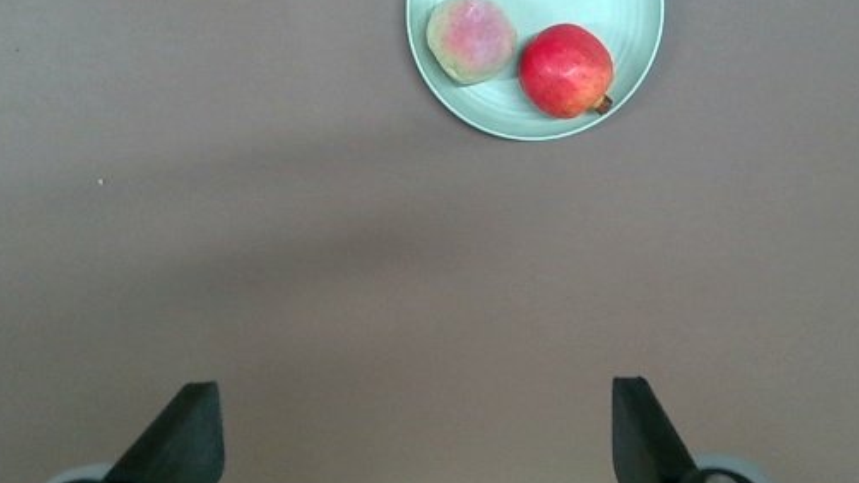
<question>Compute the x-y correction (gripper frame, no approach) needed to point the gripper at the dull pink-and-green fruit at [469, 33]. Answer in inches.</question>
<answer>0.8in right, then 4.3in up</answer>
